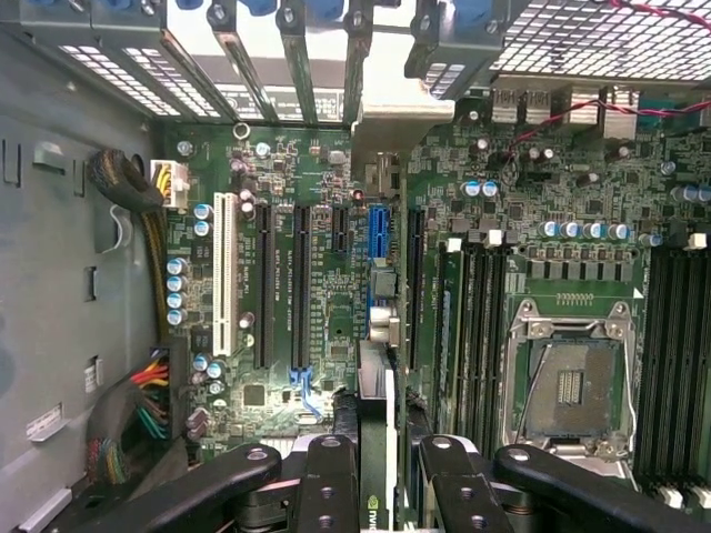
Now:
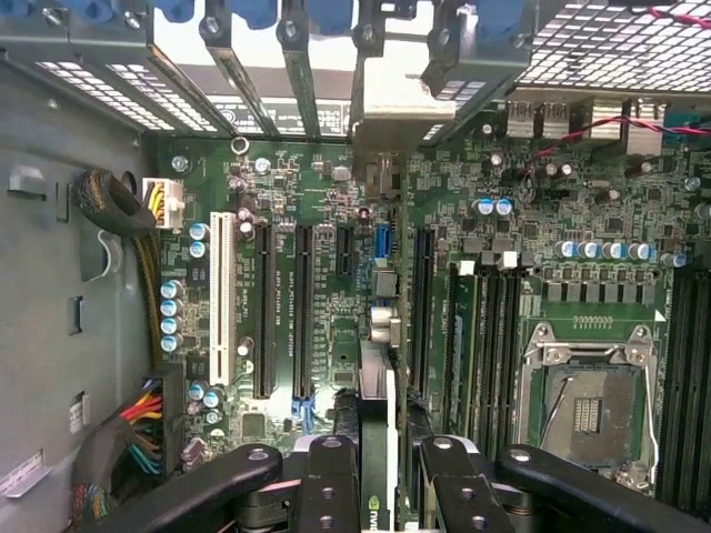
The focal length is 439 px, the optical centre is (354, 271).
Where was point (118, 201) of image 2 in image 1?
[129, 178]
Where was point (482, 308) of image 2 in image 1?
[470, 284]
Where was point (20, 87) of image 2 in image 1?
[43, 69]
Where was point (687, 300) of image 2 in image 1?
[663, 278]
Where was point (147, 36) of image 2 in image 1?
[160, 21]
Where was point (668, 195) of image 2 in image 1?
[645, 179]
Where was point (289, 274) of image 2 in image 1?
[288, 253]
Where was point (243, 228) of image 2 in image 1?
[245, 208]
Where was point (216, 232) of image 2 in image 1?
[219, 212]
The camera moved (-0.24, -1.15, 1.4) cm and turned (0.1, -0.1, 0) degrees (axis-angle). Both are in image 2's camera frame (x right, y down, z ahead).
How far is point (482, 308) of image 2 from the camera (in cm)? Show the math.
Match in image 1: (470, 284)
Lens distortion: small
Without the rotation = (470, 284) rotated by (-0.1, 0.1, 0) degrees = (471, 285)
Shift in y = 285 - 308 = -23 px
Pixels from centre = 285 - 271 = 14 px
Depth = (focal length × move down - pixels from centre × move ahead) / shift = (439 × (-1.15) - 14 × 1.4) / (-23) = (-504.85 - 19.6) / (-23) = -524.45 / (-23) = 22.8 cm
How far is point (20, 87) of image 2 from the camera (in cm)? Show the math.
Match in image 1: (43, 69)
Lens distortion: small
Without the rotation = (43, 69) rotated by (-0.1, 0.1, 0) degrees = (44, 70)
Shift in x = 44 - 20 = 24 px
Pixels from centre = 44 - 354 = -310 px
Depth = (focal length × move right - pixels from centre × move ahead) / shift = (439 × (-0.24) - (-310) × 1.4) / 24 = (-105.36 - (-434)) / 24 = 328.64 / 24 = 13.7 cm
